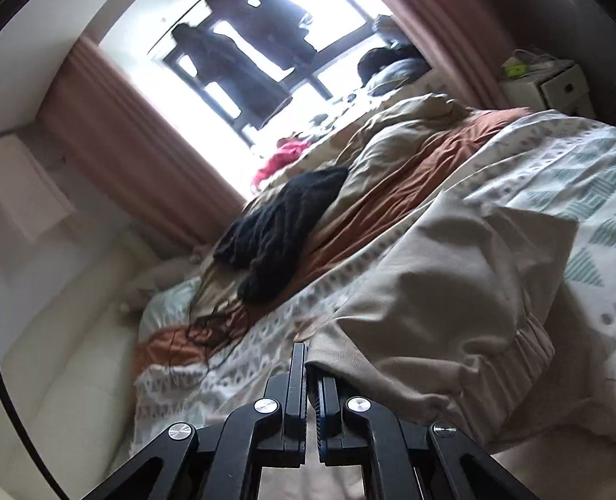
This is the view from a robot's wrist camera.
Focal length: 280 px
> the surface at (138, 174) vs the surface at (159, 402), which is further away
The surface at (138, 174).
> dist the surface at (159, 402) to the surface at (453, 146)? Answer in feet.
3.9 ft.
> What's the camera's distance to the surface at (453, 146)? Answer in feet.
2.1 ft.
> What is the Euclidean distance between the surface at (189, 182) and the surface at (137, 160)? Answer in feet.
1.2 ft.
> Range to the surface at (189, 182)? Answer in feet.
4.5 ft.
